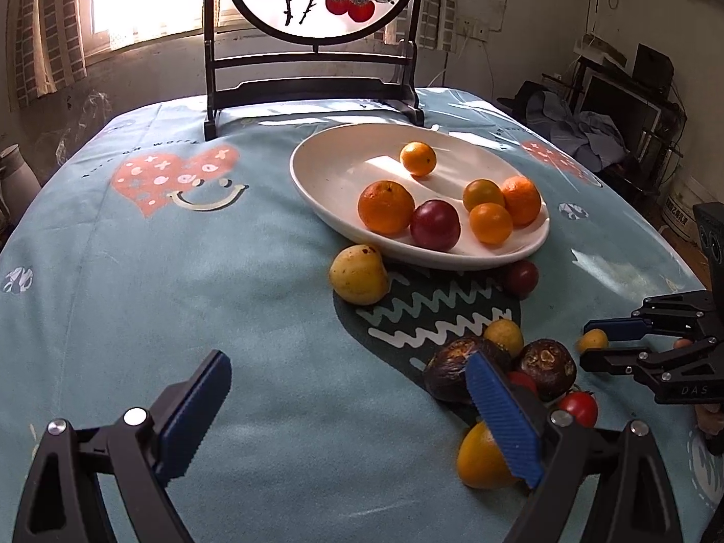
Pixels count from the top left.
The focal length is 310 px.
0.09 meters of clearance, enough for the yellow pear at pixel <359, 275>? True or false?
True
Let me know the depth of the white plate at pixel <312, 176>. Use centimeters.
29.0
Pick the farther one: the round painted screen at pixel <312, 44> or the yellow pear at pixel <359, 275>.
round painted screen
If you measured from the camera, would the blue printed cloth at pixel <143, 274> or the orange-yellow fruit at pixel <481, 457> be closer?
orange-yellow fruit
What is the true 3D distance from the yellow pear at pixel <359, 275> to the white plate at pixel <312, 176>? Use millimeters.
140
